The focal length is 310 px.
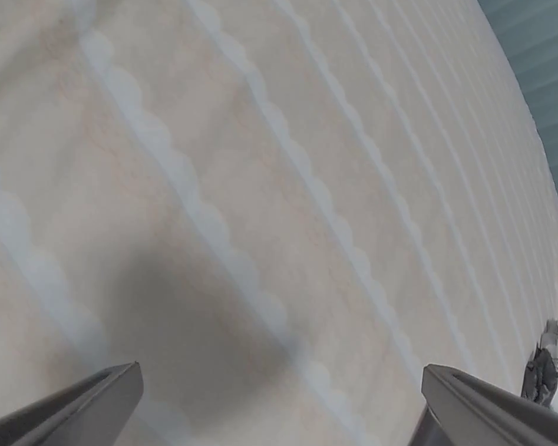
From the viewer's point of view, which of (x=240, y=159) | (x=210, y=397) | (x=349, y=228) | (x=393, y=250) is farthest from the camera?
(x=393, y=250)

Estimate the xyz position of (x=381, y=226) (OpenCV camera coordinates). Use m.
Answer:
(0.080, 0.003, 0.232)

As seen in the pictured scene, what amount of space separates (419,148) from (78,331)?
31.4 cm

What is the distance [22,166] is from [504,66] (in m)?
1.150

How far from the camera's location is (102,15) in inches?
5.20

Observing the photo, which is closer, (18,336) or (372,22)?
(18,336)

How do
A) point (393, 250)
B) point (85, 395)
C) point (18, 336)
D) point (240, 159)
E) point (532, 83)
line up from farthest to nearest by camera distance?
point (532, 83) → point (393, 250) → point (240, 159) → point (18, 336) → point (85, 395)

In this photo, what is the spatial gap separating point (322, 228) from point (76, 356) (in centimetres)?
15.2

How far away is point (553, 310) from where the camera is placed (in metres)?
0.636

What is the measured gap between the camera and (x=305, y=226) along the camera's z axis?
188mm

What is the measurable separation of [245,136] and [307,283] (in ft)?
0.310

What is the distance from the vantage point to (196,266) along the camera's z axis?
0.475 feet

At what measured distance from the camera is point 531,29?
944 millimetres

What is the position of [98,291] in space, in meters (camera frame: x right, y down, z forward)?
(-0.076, 0.029, 0.117)

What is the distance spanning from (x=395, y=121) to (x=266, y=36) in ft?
0.481

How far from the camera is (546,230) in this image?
2.201 ft

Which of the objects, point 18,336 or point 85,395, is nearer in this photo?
point 85,395

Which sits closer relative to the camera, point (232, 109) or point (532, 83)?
point (232, 109)

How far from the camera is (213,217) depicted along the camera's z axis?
0.154 m

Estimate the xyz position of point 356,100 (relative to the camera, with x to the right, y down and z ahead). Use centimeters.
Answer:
(6.4, -10.3, 24.2)

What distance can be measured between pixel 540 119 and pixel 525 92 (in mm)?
148

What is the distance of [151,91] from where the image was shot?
145 mm

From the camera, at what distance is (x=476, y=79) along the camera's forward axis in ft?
1.623
